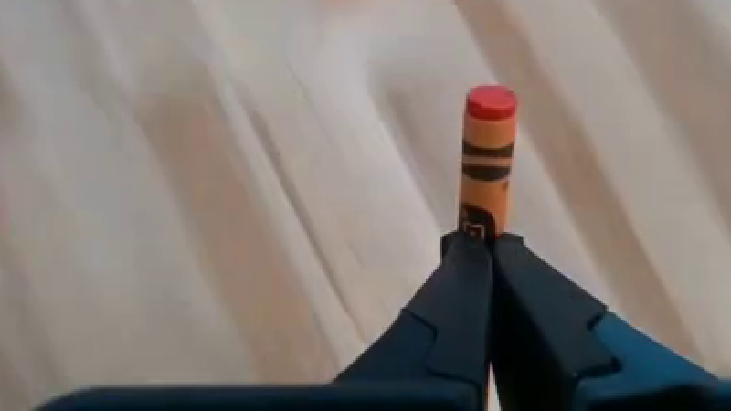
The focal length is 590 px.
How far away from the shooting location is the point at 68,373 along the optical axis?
0.267m

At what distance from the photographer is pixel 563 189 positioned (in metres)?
0.204

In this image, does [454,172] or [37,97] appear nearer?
[454,172]

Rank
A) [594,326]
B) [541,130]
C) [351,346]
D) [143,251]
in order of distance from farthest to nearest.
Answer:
[143,251], [351,346], [541,130], [594,326]

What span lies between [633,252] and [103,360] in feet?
0.705

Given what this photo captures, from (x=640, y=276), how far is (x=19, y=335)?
10.00 inches

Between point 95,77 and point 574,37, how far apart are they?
19.4 cm

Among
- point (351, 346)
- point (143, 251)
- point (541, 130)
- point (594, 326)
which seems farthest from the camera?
point (143, 251)

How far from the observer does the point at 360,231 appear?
0.227 m

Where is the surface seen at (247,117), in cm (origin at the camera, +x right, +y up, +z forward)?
(-4.5, 3.5, 23.8)

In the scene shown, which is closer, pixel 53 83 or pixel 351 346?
pixel 351 346

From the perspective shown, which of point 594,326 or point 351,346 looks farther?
point 351,346

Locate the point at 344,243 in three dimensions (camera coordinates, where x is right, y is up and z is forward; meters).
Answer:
(-0.007, -0.014, 0.230)

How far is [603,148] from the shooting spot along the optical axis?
7.85 inches

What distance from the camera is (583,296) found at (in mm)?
77

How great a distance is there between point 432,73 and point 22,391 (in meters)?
0.218

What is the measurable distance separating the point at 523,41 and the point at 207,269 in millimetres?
151

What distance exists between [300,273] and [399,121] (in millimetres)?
70

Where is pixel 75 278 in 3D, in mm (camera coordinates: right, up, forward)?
(-119, -30, 264)

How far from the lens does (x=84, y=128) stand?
26.0cm

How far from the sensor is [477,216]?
10.1 cm

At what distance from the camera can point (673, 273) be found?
0.195 metres

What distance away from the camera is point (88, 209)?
0.261 metres
